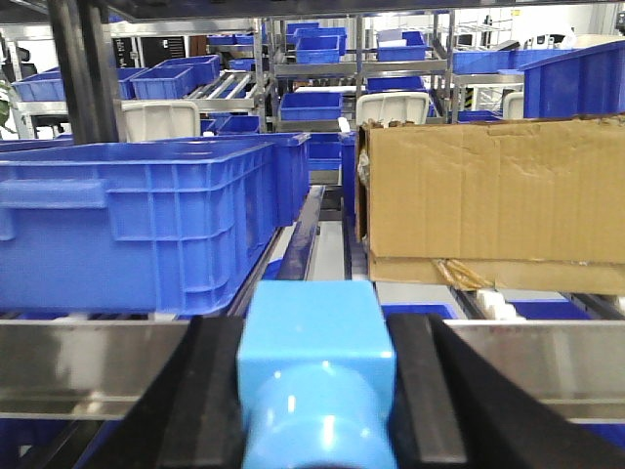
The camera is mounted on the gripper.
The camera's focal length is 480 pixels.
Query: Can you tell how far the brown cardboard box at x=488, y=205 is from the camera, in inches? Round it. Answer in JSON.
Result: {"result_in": 21}
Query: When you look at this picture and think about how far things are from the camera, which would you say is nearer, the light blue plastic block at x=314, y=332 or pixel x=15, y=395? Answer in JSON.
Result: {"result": "light blue plastic block at x=314, y=332"}
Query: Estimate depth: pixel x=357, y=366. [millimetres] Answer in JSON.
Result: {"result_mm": 91}
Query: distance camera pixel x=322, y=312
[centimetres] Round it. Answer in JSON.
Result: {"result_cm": 10}
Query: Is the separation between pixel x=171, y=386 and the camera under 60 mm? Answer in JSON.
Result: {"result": false}
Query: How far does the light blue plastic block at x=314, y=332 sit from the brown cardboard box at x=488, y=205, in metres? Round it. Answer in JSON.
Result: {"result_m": 0.47}
